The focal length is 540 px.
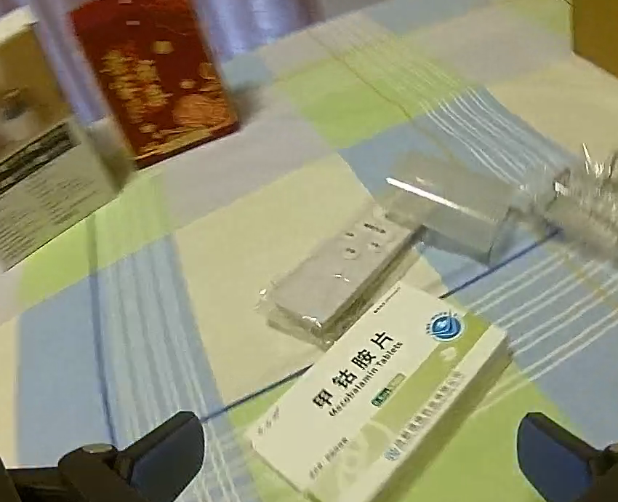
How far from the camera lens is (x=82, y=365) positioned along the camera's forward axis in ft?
1.110

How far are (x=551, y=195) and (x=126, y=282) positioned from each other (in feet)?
0.970

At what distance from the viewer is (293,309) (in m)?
0.299

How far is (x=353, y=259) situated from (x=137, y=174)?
265mm

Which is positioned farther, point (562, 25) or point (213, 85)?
point (562, 25)

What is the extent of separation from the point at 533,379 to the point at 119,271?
0.981 ft

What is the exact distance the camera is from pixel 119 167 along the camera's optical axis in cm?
50.7

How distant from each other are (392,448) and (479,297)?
11.3cm

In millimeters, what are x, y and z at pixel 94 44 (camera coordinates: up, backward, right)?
(172, -407, -180)

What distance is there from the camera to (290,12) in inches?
57.11

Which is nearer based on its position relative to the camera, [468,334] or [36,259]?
[468,334]

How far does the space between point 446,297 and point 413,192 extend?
6.7 cm

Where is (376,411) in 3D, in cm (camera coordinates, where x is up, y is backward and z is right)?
(-7.2, -23.7, 3.0)

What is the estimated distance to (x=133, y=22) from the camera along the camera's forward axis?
40.4cm

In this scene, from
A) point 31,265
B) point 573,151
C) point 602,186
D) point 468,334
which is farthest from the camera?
point 31,265

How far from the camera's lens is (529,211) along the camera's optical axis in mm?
332

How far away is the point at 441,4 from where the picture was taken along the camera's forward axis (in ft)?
2.017

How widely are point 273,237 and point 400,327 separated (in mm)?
138

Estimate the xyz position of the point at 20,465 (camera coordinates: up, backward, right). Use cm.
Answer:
(-13.1, -29.2, -18.7)

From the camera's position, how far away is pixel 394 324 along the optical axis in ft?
0.886

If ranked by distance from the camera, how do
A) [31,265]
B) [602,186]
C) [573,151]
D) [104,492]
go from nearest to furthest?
[104,492], [602,186], [573,151], [31,265]

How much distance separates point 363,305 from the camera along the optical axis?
31.1 centimetres

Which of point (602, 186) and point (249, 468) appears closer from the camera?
point (249, 468)
